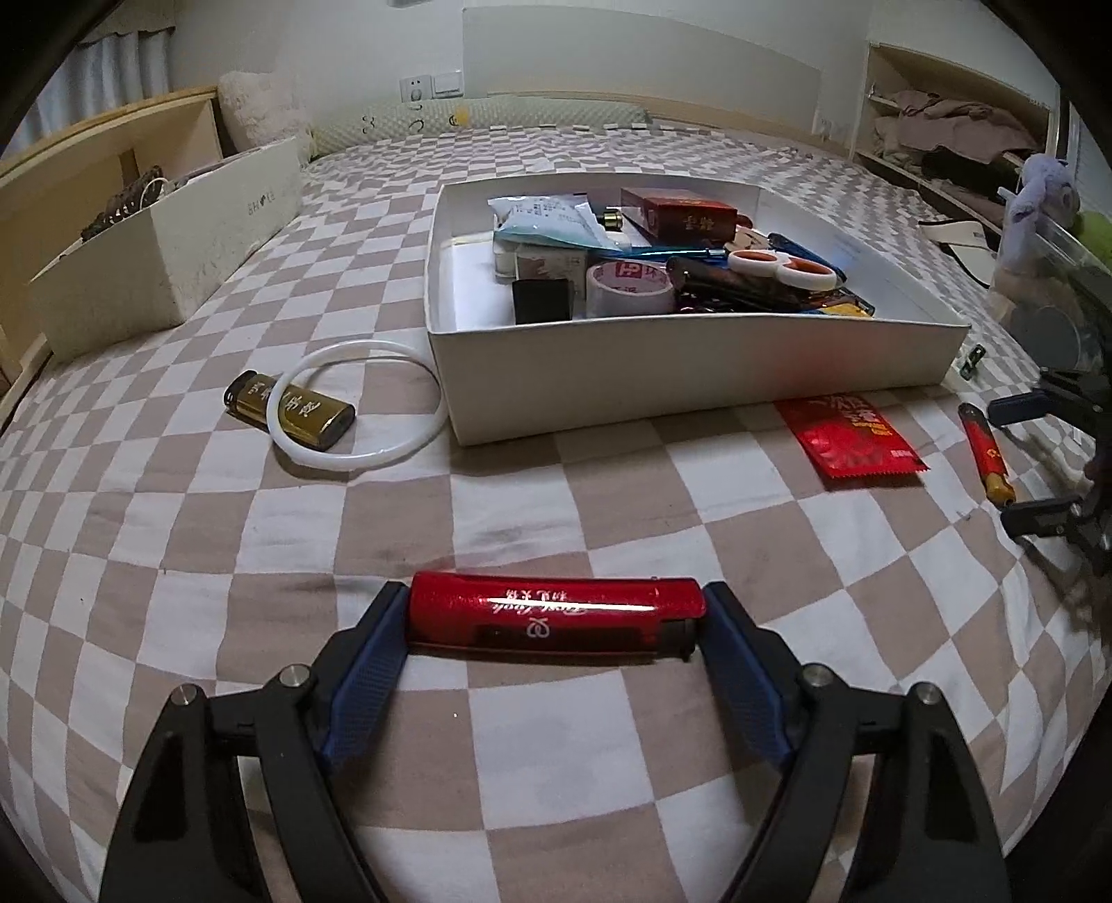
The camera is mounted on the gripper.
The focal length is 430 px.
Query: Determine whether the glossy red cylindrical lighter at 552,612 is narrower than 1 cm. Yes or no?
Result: no
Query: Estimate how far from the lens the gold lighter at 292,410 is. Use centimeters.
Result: approximately 15.3 cm
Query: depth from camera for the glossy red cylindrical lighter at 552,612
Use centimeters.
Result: approximately 10.2 cm
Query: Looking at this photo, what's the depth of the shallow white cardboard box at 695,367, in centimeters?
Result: approximately 14.6 cm
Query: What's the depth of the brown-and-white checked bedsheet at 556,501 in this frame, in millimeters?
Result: approximately 138 mm
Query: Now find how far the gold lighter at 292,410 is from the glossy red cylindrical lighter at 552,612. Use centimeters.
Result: approximately 13.4 cm
